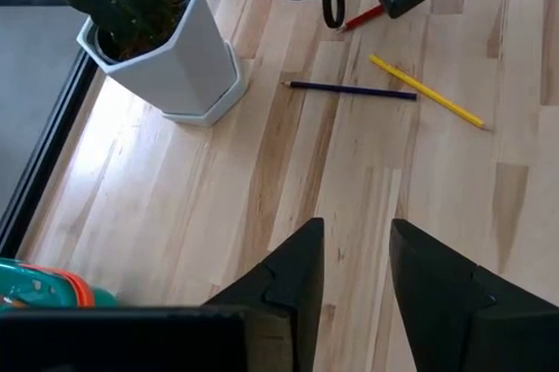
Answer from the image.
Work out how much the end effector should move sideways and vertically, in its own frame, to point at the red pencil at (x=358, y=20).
right 2.5 cm / up 8.3 cm
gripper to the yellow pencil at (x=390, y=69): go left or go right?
right
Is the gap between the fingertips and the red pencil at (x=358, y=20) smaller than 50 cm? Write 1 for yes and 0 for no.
1
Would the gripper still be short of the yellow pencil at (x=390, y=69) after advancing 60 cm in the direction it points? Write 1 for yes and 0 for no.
0
